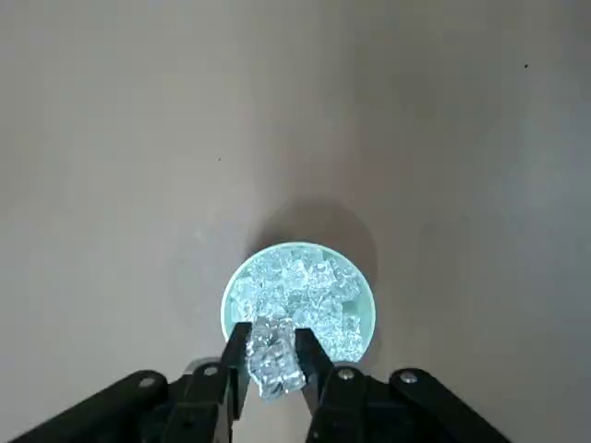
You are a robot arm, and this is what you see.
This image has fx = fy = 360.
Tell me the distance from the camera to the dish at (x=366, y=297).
Approximately 12.3 inches
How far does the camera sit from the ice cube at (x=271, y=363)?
Approximately 5.3 inches
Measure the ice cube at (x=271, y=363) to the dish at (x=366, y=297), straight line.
Approximately 7.6 inches
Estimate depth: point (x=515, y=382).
Approximately 14.9 inches
